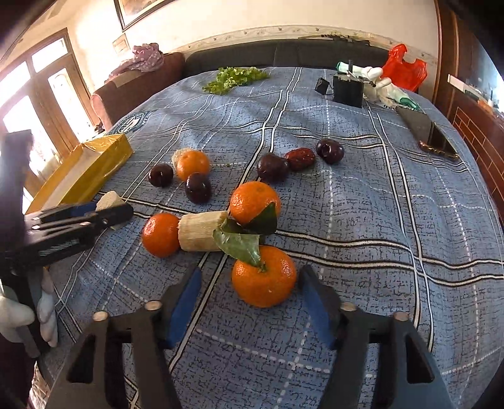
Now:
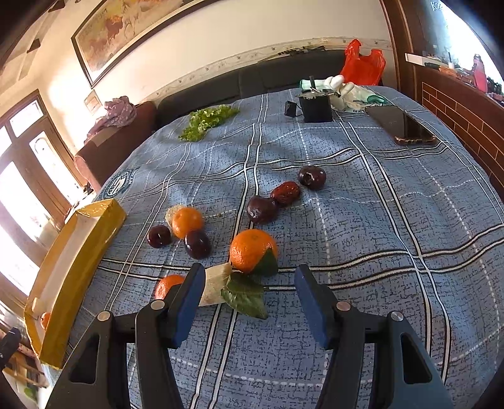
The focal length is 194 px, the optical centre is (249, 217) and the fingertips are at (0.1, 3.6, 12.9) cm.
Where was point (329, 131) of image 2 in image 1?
[356, 115]
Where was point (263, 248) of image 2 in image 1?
[266, 202]
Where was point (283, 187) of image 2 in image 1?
[299, 152]
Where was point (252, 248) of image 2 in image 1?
[255, 199]
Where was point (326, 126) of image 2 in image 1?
[354, 110]
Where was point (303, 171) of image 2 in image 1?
[323, 142]
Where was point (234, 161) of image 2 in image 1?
[254, 118]
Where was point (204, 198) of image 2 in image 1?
[216, 147]
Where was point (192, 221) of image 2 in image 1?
[198, 165]
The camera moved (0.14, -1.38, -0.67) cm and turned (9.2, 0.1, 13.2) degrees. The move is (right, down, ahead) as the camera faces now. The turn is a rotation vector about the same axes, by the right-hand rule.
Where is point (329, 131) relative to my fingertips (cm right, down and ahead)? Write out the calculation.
Match in image 1: (356, 115)
Lens distortion: too large to triangulate
Depth by eye ≈ 24.8 cm
Right of the camera ≈ 11.8 cm
Down from the camera ≈ -12.6 cm
Offset = (right, down, depth) − fingertips = (11.8, -12.6, 24.8) − (0.1, 3.6, 12.9) = (11.7, -16.2, 11.9) cm
If I closed now, would that point be between the fingertips? no
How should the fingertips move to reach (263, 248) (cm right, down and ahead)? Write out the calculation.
Match in image 1: (266, 202)
Lens distortion: small
Corrected for the turn = (266, 202) rotated by (-9.2, -0.1, -13.2) degrees = (265, 229)
Parallax in y = 229 − 248 = -19 px
Pixels from centre = 229 − 217 = 12 px
Depth = (focal length × move down − pixels from centre × move ahead) ÷ parallax = (194 × (-1.38) − 12 × (-0.67)) ÷ (-19) = (-267.72 − (-8.04)) ÷ (-19) = -259.68 ÷ (-19) = 13.7 cm
Right of the camera = (x − centre x) × depth ÷ focal length = (263 − 249) × 13.7 ÷ 194 = 1.0 cm
Down from the camera = (y − centre y) × depth ÷ focal length = (248 − 217) × 13.7 ÷ 194 = 2.2 cm
Offset = (right, down, depth) − fingertips = (1.0, 2.2, 13.7) − (0.1, 3.6, 12.9) = (0.9, -1.4, 0.8) cm
If I closed now, would that point be between the fingertips? maybe
